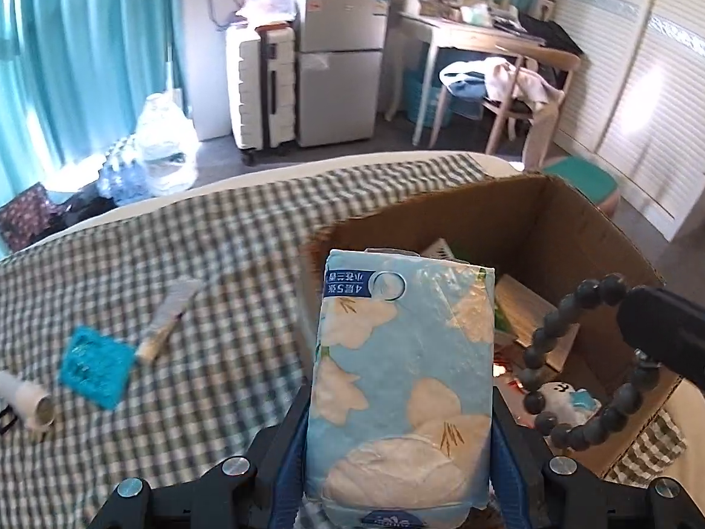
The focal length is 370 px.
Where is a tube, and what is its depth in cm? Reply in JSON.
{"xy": [167, 319], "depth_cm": 33.4}
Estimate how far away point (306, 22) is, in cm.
119.9
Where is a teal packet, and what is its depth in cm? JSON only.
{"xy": [95, 364], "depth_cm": 28.8}
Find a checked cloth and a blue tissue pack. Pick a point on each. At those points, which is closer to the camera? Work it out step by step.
Checked cloth: pixel (110, 479), depth ~ 23.6 cm
Blue tissue pack: pixel (403, 376), depth ~ 9.5 cm
Compare the depths: 9.5 < 23.6
Closer to the camera: blue tissue pack
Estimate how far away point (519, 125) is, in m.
2.085
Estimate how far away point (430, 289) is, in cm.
10.4
